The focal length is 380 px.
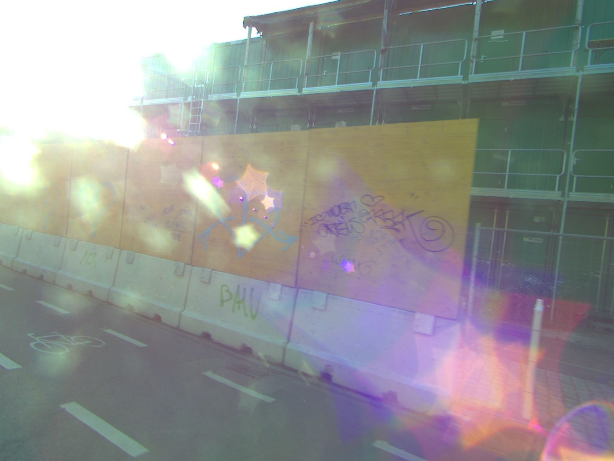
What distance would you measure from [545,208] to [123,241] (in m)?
10.4

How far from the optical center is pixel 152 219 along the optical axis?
21.8ft

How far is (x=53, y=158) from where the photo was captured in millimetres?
8502

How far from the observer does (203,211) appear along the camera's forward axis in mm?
5945

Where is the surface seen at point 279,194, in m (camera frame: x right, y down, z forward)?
(-0.39, -0.47, 5.23)

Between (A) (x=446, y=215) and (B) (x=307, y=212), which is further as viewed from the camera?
(B) (x=307, y=212)

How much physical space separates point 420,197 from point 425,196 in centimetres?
5

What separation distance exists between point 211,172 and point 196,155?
439 mm

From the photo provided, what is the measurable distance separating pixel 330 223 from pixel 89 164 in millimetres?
5775

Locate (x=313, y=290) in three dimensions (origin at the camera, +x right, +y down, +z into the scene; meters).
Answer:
(0.08, 0.74, 4.90)

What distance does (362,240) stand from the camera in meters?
4.62

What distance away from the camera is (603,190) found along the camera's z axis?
982 centimetres

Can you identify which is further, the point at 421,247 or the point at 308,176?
the point at 308,176

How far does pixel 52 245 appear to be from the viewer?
27.3 ft

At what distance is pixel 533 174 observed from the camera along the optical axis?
377 inches

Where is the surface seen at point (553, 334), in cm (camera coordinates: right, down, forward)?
(540, 218, 851)

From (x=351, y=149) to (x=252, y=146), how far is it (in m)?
1.58

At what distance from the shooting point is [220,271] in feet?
18.8

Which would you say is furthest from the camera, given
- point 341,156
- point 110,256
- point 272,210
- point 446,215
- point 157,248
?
point 110,256

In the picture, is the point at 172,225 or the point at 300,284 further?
the point at 172,225

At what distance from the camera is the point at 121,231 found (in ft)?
23.3

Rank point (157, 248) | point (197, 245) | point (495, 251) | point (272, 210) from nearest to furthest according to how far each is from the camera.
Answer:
point (272, 210) → point (197, 245) → point (157, 248) → point (495, 251)

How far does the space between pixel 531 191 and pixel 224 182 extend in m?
8.62
